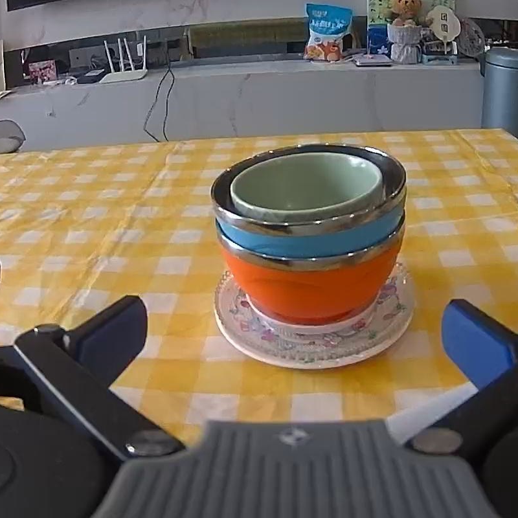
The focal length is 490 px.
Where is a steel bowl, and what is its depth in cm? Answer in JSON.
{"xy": [395, 179], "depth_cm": 29.9}
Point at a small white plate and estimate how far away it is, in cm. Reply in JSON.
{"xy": [373, 331], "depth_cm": 31.7}
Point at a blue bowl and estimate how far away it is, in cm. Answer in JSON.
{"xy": [348, 241], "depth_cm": 27.4}
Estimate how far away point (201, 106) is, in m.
1.902
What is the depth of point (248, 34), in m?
2.043
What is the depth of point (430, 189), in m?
0.554
